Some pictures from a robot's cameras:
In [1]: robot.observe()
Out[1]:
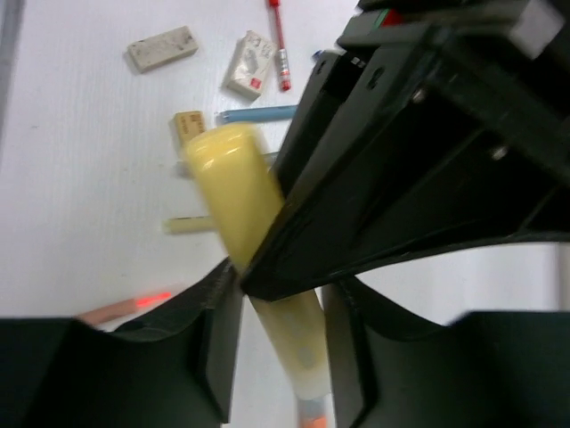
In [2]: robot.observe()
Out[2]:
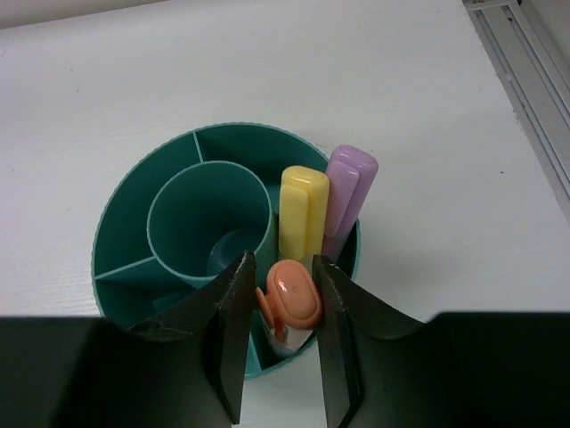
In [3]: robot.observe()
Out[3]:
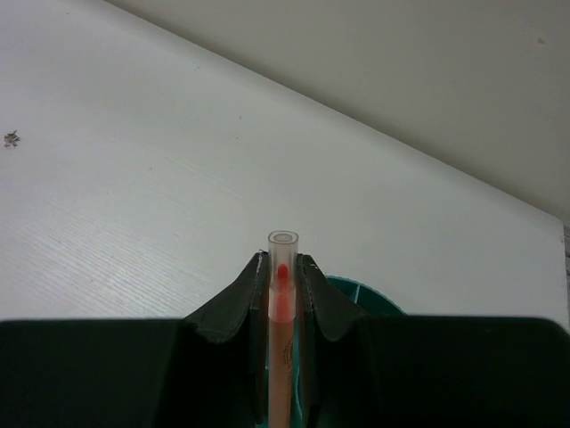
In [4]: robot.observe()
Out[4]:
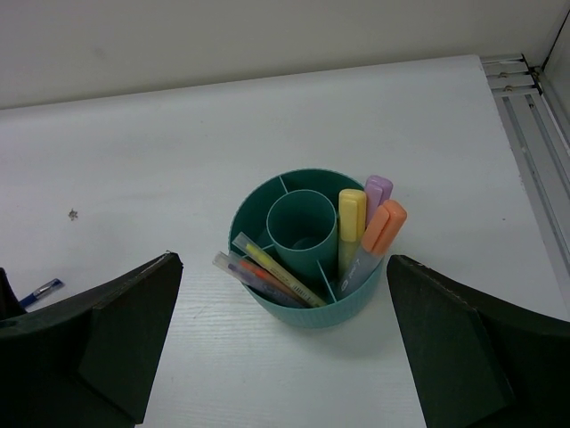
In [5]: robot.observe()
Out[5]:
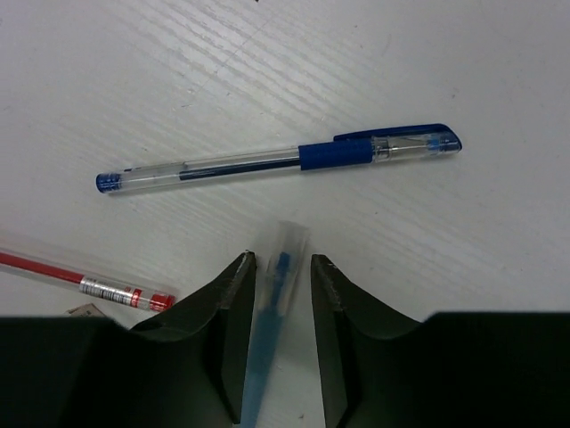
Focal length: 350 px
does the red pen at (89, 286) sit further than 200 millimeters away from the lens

no

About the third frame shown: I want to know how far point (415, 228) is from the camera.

The depth is 401 millimeters.

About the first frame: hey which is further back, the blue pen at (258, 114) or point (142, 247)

The blue pen at (258, 114) is deeper.

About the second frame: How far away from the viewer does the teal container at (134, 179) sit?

214 millimeters.

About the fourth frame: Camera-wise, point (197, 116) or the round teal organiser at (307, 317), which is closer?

Looks like the round teal organiser at (307, 317).

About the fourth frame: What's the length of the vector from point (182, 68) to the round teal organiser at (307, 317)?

Roughly 487 millimeters.

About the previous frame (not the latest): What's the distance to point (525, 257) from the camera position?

Roughly 366 millimeters from the viewpoint.

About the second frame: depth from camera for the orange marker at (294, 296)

Depth: 115 millimeters.

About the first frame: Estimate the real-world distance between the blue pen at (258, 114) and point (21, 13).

Around 189 millimeters, point to point.

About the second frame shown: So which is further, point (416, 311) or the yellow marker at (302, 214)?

Point (416, 311) is farther.

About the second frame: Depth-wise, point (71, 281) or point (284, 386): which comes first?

Point (284, 386) is closer to the camera.

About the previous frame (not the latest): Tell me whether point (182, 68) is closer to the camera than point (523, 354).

no

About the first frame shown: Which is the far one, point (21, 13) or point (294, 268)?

Probably point (21, 13).

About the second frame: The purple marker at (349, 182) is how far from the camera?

Approximately 151 millimeters.

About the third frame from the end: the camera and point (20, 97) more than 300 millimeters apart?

yes

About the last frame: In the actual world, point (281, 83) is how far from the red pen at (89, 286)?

Straight line: 116 millimeters.

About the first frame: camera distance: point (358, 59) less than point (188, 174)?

yes

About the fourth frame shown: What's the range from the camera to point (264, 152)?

That's 514 millimeters.

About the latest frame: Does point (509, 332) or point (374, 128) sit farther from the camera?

Point (374, 128) sits farther back.

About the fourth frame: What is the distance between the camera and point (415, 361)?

I'd estimate 117 millimeters.

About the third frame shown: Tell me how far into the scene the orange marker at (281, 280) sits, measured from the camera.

That's 150 millimeters.

